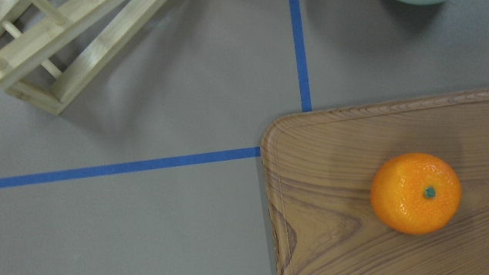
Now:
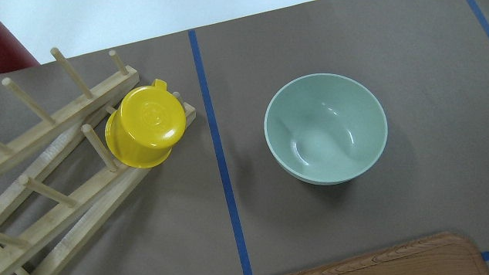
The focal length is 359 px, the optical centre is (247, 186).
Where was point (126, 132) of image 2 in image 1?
out of view
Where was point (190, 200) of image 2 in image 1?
[248, 8]
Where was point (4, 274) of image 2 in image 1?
[41, 57]
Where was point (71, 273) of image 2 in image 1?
[109, 78]
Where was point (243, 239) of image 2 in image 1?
[305, 61]
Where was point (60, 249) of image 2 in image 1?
[97, 47]
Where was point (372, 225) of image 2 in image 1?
[455, 63]
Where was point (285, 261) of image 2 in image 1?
[350, 92]
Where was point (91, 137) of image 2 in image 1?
out of view
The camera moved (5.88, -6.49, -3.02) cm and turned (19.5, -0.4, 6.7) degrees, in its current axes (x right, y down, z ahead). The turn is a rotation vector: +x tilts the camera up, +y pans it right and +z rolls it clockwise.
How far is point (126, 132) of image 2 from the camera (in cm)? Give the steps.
Match in image 1: out of view, so can't triangulate
Depth by eye ≈ 34.5 cm
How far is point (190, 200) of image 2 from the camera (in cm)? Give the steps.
Match in image 1: (248, 8)
Lens distortion: small
Corrected for the turn = (248, 8) rotated by (-19.5, 0.4, -6.7) degrees = (238, 143)
Disparity in y = 143 - 200 = -57 px
Pixels from centre = 143 - 186 = -43 px
Depth = (focal length · move down - pixels from centre · move ahead) / disparity = (359 · (-6.49) - (-43) · (-3.02)) / (-57) = (-2329.91 - 129.86) / (-57) = -2459.77 / (-57) = 43.2 cm
